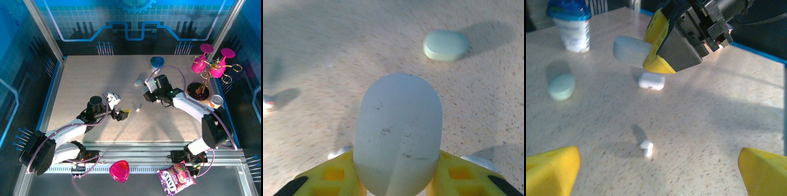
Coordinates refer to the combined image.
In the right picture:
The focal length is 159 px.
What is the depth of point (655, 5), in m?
0.74
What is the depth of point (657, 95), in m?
0.35
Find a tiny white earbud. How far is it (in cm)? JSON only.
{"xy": [646, 148], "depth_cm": 24.6}
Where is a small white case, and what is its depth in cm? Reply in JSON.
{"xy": [651, 80], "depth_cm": 34.9}
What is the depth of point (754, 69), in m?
0.49
